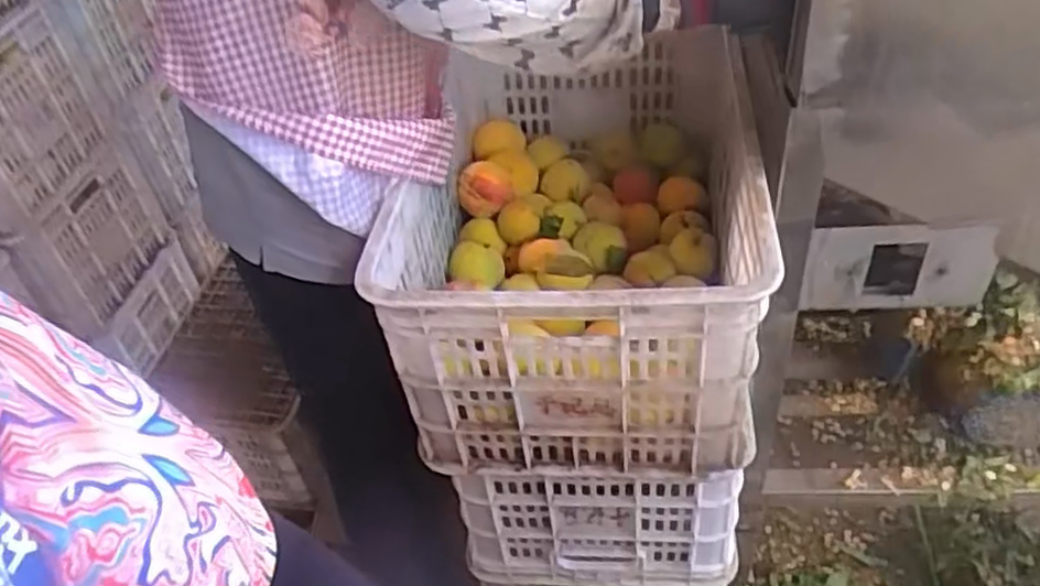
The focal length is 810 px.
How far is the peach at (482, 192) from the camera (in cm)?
97.4
